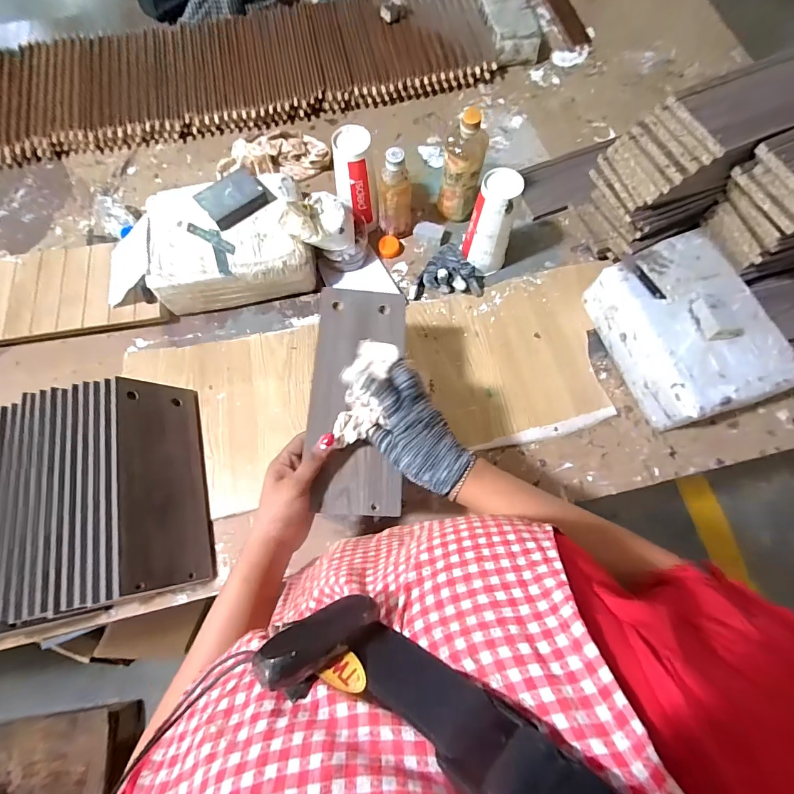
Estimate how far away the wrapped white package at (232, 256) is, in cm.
69.5
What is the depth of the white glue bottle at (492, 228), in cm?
66.3
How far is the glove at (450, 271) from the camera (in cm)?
71.4
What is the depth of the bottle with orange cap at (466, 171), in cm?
68.5
